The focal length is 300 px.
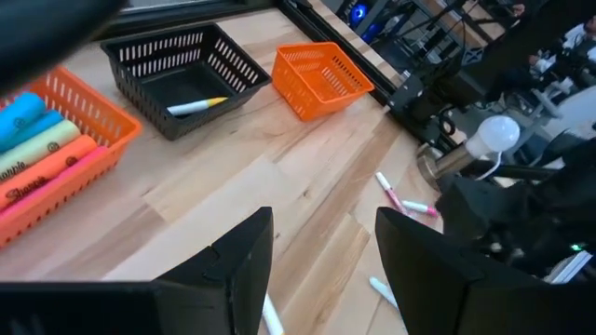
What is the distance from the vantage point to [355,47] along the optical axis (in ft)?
2.299

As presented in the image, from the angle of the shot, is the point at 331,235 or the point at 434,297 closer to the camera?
the point at 434,297

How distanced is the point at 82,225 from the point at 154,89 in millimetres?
175

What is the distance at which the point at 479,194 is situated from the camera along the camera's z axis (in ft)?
0.774

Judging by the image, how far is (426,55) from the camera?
2880 millimetres

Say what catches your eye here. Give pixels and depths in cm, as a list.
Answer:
- orange basket (321,78): 54.3 cm
- black basket (182,78): 38.1 cm

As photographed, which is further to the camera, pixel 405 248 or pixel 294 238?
pixel 294 238

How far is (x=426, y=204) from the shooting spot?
497 millimetres

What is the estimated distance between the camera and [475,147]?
19.50 inches

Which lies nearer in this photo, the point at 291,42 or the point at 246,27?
the point at 246,27

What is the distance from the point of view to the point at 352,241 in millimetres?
375

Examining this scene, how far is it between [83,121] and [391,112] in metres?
0.499

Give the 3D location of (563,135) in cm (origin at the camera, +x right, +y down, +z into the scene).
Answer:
(143.4, -19.0, 162.1)

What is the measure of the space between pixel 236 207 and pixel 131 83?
0.159m

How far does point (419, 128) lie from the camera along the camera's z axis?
0.586 metres

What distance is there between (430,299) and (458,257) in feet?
0.041

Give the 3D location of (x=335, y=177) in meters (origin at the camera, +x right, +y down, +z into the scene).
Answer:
(0.050, 0.010, 0.424)

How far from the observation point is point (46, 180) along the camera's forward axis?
9.18 inches
